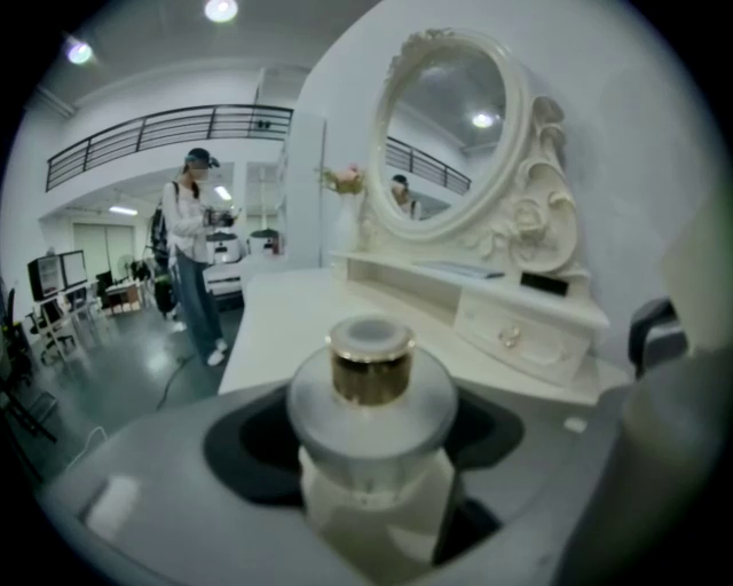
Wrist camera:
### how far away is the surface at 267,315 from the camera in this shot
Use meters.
0.290

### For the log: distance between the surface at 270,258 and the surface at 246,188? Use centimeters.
232.0

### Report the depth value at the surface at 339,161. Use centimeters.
85.1

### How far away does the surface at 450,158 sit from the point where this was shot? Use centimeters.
346.8

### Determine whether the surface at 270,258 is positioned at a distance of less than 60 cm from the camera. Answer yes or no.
no

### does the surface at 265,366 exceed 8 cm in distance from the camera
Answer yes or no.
yes

